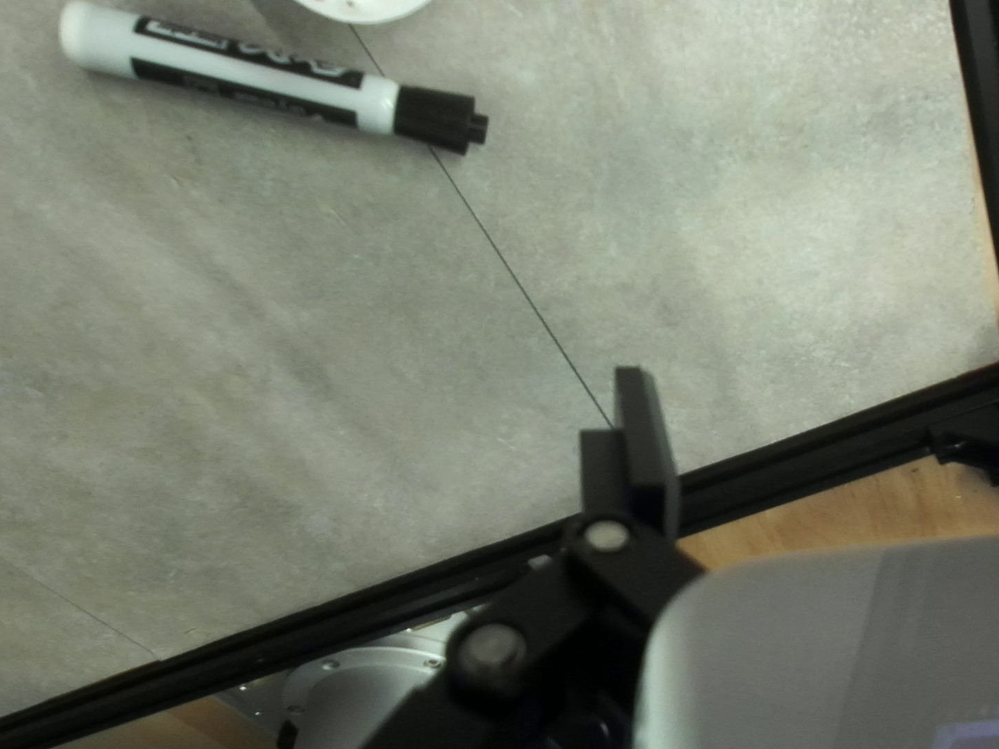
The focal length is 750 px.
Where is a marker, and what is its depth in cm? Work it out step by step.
Pixel: (257, 76)
Edge pixels: (266, 106), (278, 51)
Size in the image = sqrt((278 - 266)^2 + (106 - 51)^2) = 56 px
Real size: about 1.5 cm
Depth = focal length * real size / size in the image = 750 * 1.5 / 56 = 20.1 cm
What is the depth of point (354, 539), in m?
0.34
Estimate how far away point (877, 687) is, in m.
0.07
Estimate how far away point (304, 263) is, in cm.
25.8
